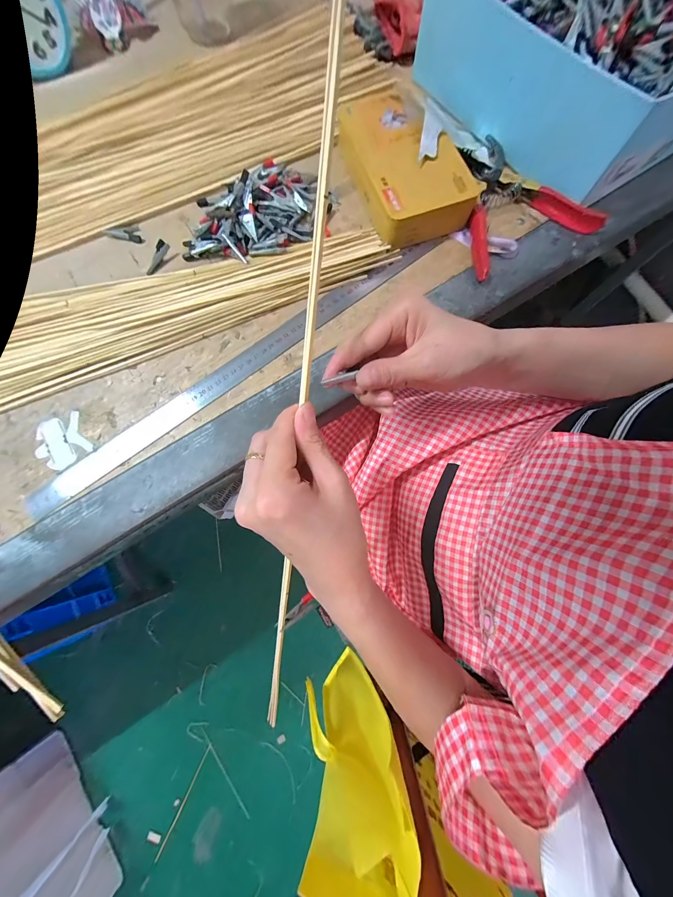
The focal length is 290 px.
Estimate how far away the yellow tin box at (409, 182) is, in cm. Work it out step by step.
Endpoints: (376, 94), (441, 237)
Real size ≈ 18.6 cm
Size in the image = √((441 - 376)² + (237 - 94)²) = 157 px
Distance = focal length · real size / size in the image = 290 · 18.6 / 157 = 34.4 cm
